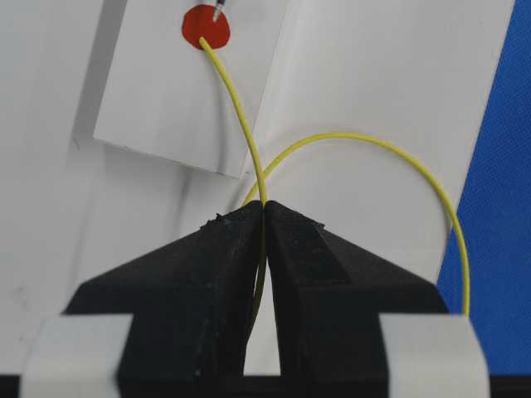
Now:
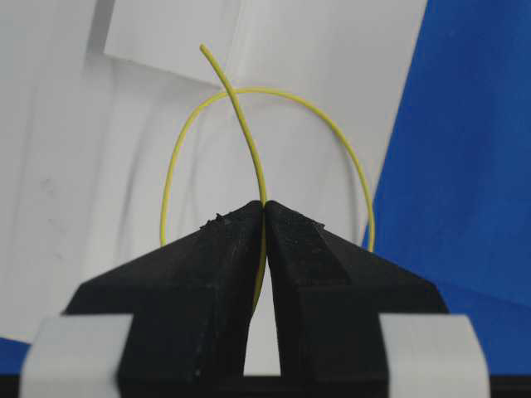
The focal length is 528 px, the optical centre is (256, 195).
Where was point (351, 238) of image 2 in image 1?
hidden
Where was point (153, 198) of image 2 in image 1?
hidden
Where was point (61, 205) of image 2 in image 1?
[38, 319]
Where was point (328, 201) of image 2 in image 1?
hidden
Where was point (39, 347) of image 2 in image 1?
on the gripper
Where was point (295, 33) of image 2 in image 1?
[332, 109]
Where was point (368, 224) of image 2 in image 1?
hidden
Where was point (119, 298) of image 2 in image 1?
on the gripper
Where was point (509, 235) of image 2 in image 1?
out of view
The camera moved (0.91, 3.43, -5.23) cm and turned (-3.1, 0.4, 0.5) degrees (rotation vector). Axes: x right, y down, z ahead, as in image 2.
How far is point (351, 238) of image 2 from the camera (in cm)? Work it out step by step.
In image 1: hidden, so can't triangulate
Depth ~ 27.8 cm
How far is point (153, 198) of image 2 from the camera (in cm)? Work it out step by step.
In image 1: hidden, so can't triangulate
Depth ~ 26.8 cm
